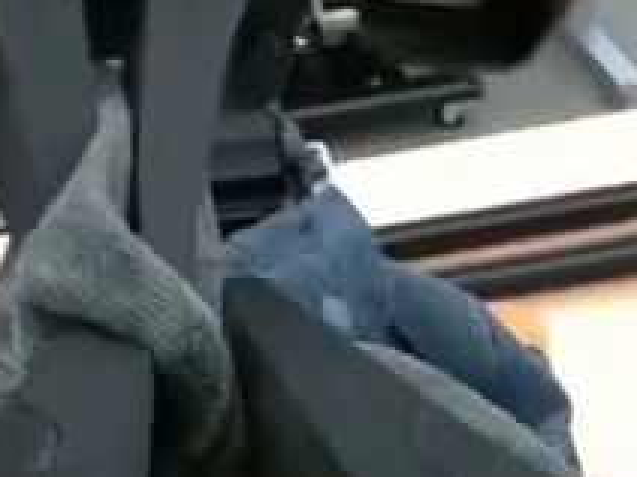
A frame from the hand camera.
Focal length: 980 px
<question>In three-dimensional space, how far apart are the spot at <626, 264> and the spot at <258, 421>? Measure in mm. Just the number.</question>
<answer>634</answer>
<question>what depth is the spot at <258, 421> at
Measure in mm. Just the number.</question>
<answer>86</answer>
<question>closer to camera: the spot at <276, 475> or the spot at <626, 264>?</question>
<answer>spot at <276, 475></answer>
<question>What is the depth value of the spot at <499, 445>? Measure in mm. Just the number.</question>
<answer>73</answer>
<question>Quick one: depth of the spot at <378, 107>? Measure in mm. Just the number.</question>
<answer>2474</answer>
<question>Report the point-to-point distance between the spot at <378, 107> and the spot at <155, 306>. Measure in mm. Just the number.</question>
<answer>2412</answer>
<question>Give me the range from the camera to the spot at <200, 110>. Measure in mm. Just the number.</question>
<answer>132</answer>
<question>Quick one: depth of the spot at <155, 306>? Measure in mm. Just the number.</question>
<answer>90</answer>
